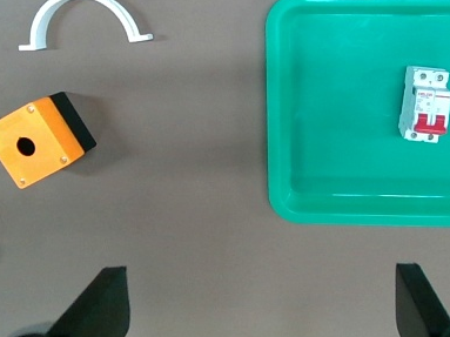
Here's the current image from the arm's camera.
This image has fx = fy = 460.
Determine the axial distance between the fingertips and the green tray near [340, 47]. About 36.0 cm.
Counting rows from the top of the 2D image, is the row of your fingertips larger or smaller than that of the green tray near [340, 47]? Larger.
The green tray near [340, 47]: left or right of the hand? Right.
